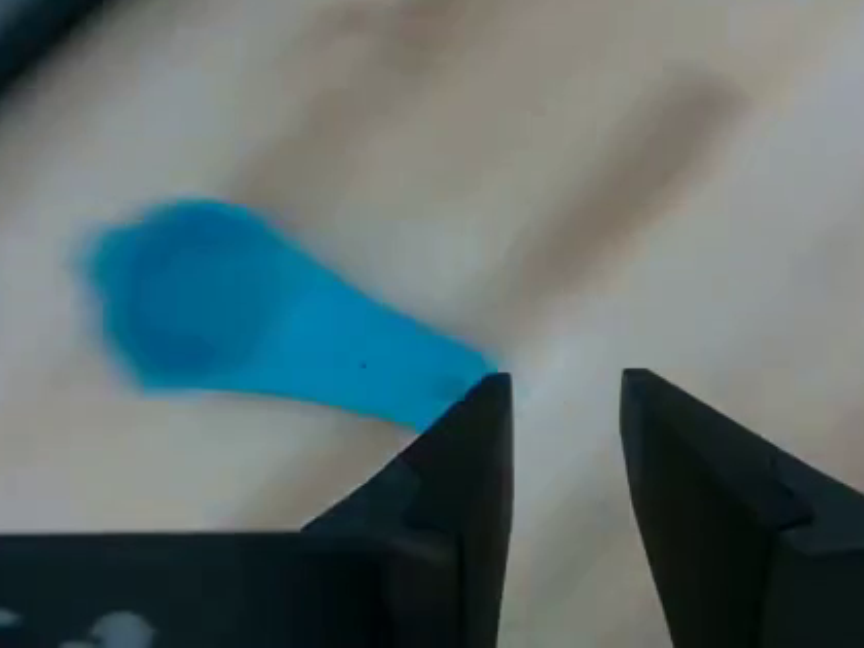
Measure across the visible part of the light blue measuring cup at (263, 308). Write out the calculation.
Actual size ≈ 12.1 cm
Edges: (87, 279), (464, 341)
Size in the image = √((464 − 87)² + (341 − 279)²) = 382 px
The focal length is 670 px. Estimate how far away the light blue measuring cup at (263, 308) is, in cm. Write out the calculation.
Distance from the camera = focal length × actual size / size in the image = 670 × 12.1 / 382 = 21.2 cm
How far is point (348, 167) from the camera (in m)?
0.252
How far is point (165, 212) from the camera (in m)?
0.215
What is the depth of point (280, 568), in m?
0.035
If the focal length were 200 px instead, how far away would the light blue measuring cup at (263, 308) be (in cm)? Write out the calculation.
Distance from the camera = focal length × actual size / size in the image = 200 × 12.1 / 382 = 6.3 cm
